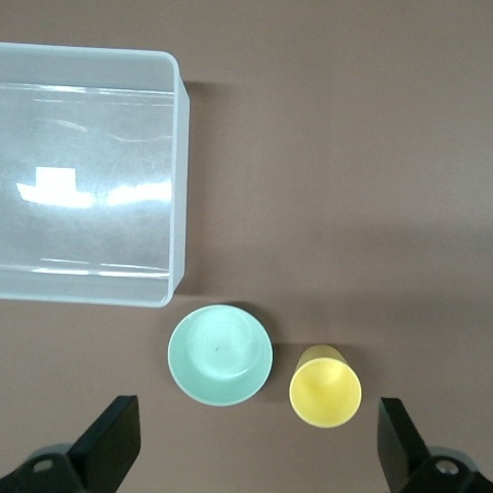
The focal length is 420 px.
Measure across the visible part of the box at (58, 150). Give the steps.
Real size ≈ 23.9 cm
Endpoints: (52, 300), (63, 47)
Apparent size = sqrt((63 - 52)^2 + (300 - 47)^2) = 253 px
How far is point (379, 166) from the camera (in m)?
0.498
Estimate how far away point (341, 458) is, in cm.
54.5
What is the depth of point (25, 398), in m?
0.526
